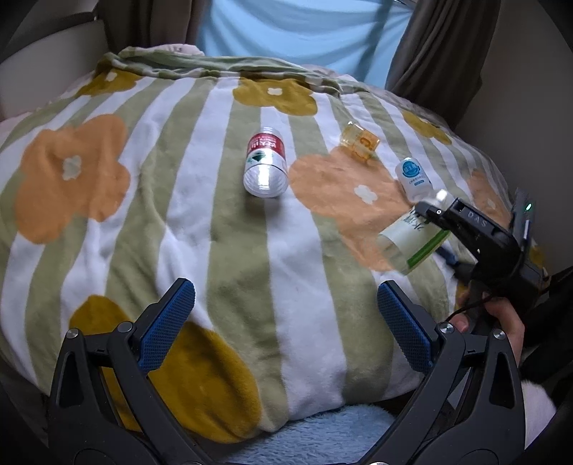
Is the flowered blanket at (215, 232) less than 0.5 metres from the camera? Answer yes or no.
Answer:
Yes
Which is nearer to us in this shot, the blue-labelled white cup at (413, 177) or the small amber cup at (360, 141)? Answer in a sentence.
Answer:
Depth-wise, of the blue-labelled white cup at (413, 177) and the small amber cup at (360, 141), the nearer is the blue-labelled white cup.
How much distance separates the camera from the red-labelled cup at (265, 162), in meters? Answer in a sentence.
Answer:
From where the picture was taken, the red-labelled cup at (265, 162) is about 0.276 metres away.
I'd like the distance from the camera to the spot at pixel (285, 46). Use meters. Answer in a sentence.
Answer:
The estimated depth of the spot at pixel (285, 46) from the camera is 0.817 metres.
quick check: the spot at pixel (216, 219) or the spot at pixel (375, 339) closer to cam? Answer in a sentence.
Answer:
Checking the spot at pixel (216, 219) against the spot at pixel (375, 339), the one with less depth is the spot at pixel (375, 339).
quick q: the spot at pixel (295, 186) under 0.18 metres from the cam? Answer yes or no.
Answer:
No
